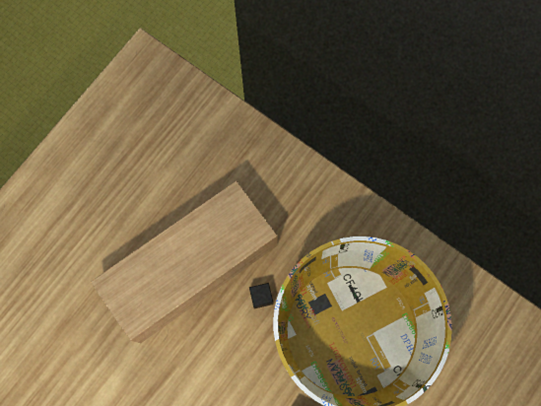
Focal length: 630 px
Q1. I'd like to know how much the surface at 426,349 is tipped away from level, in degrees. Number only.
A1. 81

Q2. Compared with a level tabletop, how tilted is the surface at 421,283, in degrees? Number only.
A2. 85

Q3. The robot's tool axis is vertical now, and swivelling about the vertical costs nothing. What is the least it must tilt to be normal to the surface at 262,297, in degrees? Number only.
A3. 0

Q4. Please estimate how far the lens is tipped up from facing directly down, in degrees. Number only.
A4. 16

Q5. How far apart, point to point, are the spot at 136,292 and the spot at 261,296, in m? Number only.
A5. 0.147

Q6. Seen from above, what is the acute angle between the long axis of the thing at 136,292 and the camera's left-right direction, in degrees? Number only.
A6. 36

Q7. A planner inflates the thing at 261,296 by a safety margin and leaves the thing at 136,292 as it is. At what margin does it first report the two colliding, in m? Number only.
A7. 0.025

